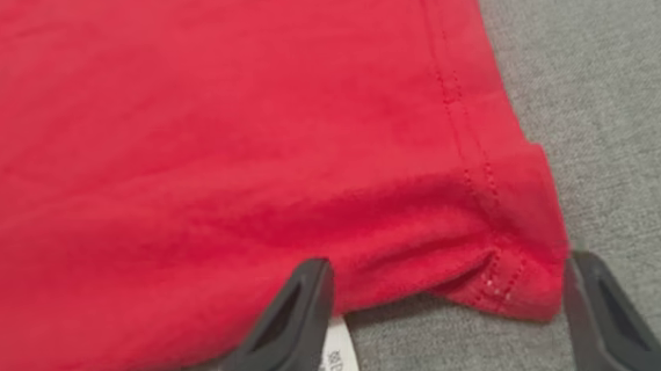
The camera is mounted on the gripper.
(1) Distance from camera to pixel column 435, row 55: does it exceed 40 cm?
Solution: Nope
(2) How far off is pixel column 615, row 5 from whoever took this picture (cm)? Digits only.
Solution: 16.2
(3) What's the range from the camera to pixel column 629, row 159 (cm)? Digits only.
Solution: 13.0
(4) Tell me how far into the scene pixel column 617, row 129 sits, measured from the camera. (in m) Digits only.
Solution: 0.136
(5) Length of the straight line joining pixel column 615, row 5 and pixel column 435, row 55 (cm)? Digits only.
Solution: 5.6
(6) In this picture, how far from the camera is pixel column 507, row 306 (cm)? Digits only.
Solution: 12.1
